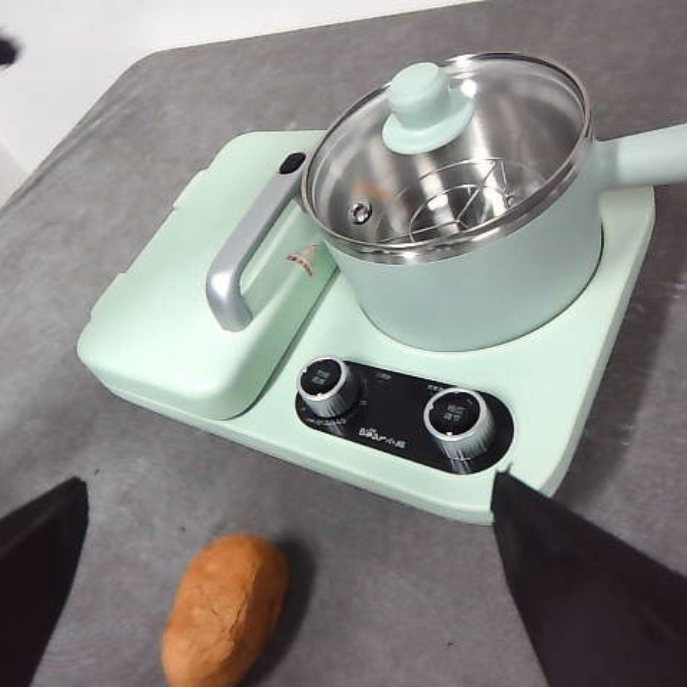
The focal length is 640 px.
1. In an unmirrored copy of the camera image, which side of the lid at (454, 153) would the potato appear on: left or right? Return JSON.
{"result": "left"}
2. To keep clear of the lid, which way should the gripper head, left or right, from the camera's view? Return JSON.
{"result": "left"}
